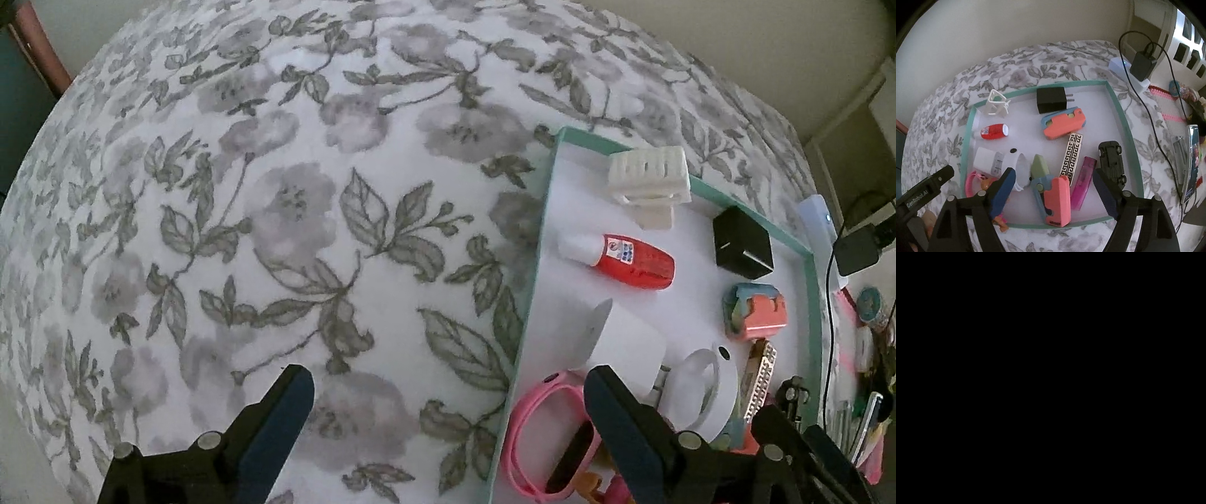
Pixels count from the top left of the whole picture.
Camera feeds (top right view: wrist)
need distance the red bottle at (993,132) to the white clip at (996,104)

Somewhere around 1.9 inches.

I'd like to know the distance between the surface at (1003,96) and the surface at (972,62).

16.5 inches

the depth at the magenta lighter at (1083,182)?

I'd estimate 6.1 inches.

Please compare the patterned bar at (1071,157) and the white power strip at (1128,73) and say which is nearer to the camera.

The patterned bar is closer to the camera.

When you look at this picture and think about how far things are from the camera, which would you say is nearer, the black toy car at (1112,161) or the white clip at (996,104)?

Going with the black toy car.

